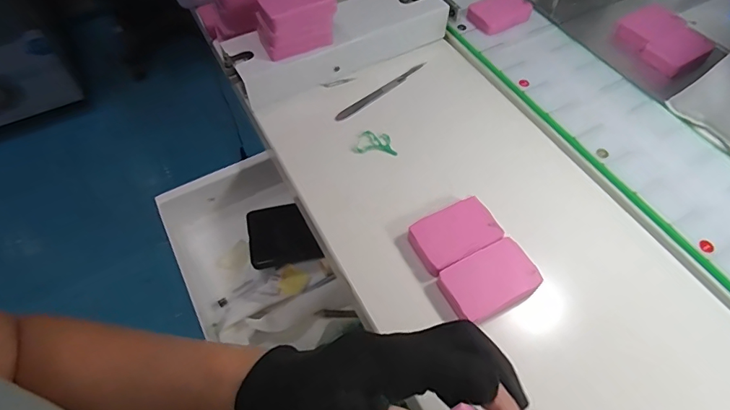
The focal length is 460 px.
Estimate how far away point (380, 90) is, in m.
0.507
